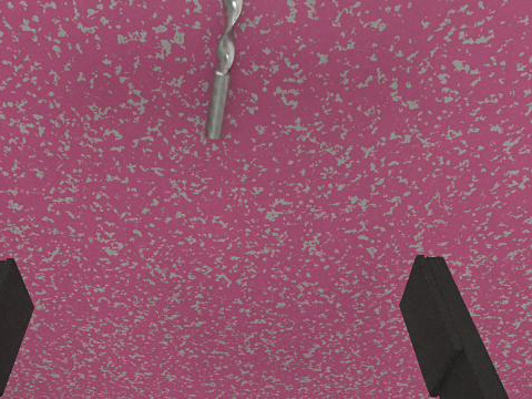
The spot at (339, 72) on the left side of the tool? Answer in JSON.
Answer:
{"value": false}
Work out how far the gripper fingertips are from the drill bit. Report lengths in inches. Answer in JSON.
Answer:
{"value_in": 4.5}
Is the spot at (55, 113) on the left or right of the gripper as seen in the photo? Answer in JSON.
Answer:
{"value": "left"}
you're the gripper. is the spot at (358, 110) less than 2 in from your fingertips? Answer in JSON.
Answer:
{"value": false}
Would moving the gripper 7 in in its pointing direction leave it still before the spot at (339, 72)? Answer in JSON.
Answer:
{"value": false}
